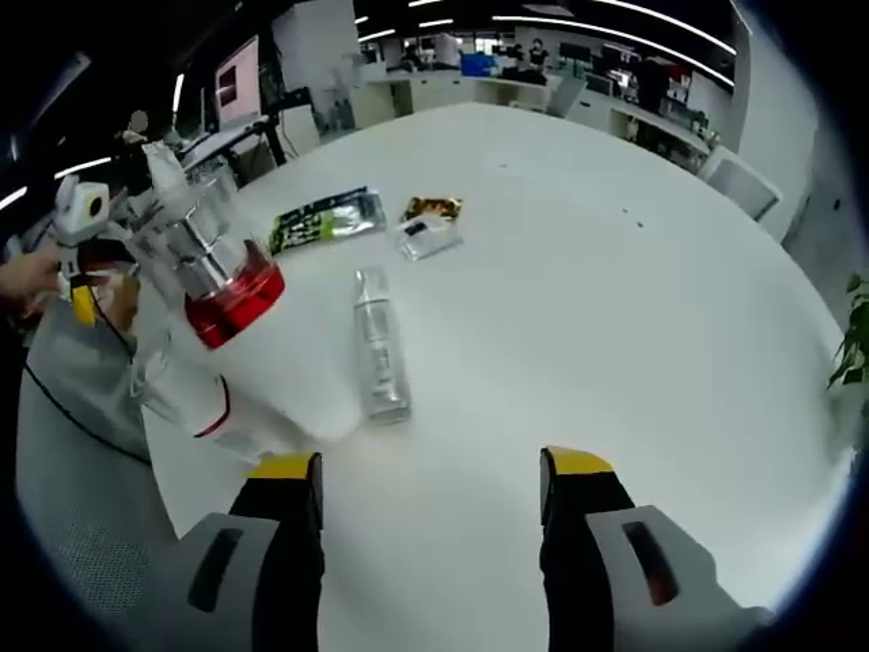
The span of the shorter bottle at (382,360) from edge to edge is 27 millimeters.
